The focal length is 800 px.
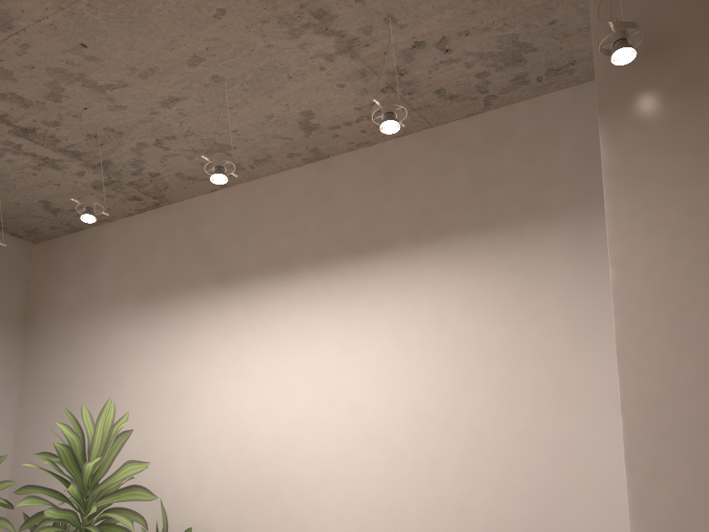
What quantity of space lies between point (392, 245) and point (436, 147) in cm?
51

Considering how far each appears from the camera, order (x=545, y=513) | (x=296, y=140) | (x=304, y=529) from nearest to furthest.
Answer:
(x=545, y=513) < (x=304, y=529) < (x=296, y=140)

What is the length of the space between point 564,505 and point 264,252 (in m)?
2.04

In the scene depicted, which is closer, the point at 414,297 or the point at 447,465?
the point at 447,465

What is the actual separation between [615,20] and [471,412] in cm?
161

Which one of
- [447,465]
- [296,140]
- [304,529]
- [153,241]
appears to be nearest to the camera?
[447,465]

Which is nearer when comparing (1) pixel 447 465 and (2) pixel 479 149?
(1) pixel 447 465

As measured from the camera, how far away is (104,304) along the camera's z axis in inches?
193

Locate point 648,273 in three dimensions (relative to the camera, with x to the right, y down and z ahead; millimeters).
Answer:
(891, 25, 2491)

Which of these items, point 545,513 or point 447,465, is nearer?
point 545,513

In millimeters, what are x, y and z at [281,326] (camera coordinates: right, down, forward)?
(-377, 314, 4108)

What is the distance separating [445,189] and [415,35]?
0.80m

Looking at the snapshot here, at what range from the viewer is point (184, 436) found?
167 inches

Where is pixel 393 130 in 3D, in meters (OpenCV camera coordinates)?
(0.14, -0.49, 3.01)

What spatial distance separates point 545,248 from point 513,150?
0.51m

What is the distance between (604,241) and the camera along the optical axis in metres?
3.34

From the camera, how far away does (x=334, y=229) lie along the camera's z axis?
410cm

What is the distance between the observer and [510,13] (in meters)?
3.14

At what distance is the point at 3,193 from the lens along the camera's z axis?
4.67 metres

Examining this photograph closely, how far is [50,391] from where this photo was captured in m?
4.95

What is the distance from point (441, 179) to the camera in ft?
12.6

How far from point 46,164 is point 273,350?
5.24 ft

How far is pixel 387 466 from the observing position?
3.56 metres
